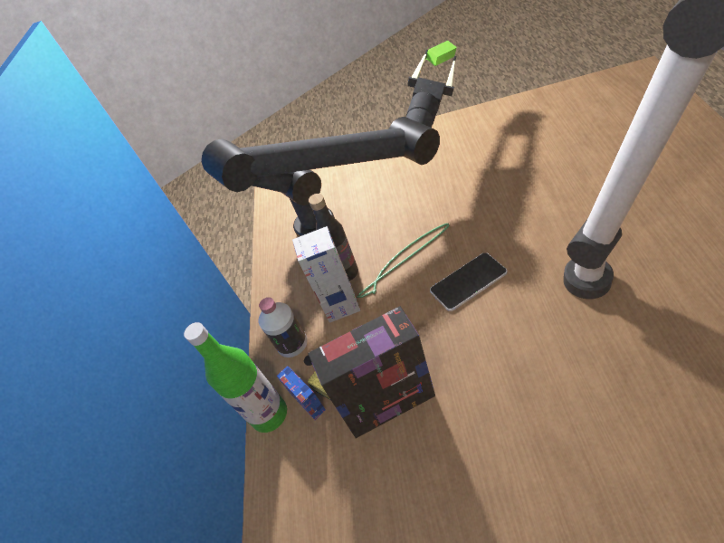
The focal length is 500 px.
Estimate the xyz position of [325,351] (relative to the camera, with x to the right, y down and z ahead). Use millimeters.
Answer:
(-57, 124, 768)

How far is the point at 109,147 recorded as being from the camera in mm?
1300

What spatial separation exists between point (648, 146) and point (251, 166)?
68.7cm

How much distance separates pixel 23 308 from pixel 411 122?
82.9cm

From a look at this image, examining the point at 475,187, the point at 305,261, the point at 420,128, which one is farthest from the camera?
the point at 475,187

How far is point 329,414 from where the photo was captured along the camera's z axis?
0.933 m

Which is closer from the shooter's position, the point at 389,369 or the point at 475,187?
the point at 389,369

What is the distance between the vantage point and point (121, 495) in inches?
40.30

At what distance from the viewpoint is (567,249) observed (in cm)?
89.8

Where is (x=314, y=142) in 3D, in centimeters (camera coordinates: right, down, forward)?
(-9.7, -26.4, 101.7)

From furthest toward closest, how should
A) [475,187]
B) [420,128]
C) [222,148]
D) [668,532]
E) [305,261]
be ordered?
[475,187] → [420,128] → [222,148] → [305,261] → [668,532]

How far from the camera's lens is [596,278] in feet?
3.066

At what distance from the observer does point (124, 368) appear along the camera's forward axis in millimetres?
1136

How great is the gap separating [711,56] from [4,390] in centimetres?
109.9

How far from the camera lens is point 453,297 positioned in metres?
1.024

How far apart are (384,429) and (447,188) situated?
24.78 inches

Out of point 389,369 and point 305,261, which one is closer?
point 389,369

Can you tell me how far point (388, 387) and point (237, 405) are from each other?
26.2 cm

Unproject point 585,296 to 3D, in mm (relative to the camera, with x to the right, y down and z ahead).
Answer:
(429, 48, 950)

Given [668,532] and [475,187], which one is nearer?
[668,532]

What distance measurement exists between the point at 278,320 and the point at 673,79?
28.37 inches

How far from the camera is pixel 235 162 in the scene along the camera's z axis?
3.151 ft

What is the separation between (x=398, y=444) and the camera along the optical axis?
86.6 cm
